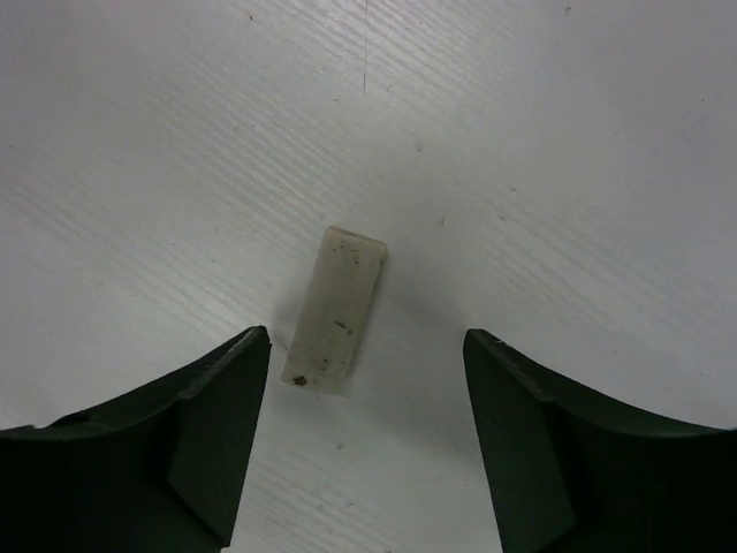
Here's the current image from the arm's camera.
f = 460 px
Please estimate the real-world length of the pale eraser at (334, 313), taking its longest visible dimension.
(1) 0.05 metres (2) 0.03 metres
Answer: 1
Give me the depth of the pale eraser at (334, 313).
(1) 0.15 metres (2) 0.07 metres (3) 0.10 metres
Answer: 1
Let's figure out how wide the pale eraser at (334, 313) is. Roughly is fine.
Answer: 0.02 metres
